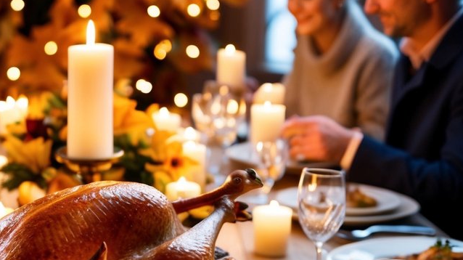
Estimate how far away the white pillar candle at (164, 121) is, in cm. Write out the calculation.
Edge pixels: (152, 118), (181, 118)
True size: about 7.2 cm
Size in the image = 181 - 152 = 29 px
Focal length: about 930 px
Depth = focal length * true size / size in the image = 930 * 7.2 / 29 = 230.9 cm
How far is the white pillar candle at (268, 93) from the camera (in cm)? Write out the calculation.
Edge pixels: (254, 93), (285, 93)
True size: about 9.6 cm
Size in the image = 285 - 254 = 31 px
Depth = focal length * true size / size in the image = 930 * 9.6 / 31 = 288.0 cm
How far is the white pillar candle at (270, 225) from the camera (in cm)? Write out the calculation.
Edge pixels: (273, 200), (273, 257)
True size: about 10.9 cm
Size in the image = 257 - 200 = 57 px
Depth = focal length * true size / size in the image = 930 * 10.9 / 57 = 177.8 cm
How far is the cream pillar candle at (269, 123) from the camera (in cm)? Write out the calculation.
Edge pixels: (267, 101), (267, 141)
True size: about 9.8 cm
Size in the image = 141 - 101 = 40 px
Depth = focal length * true size / size in the image = 930 * 9.8 / 40 = 227.8 cm
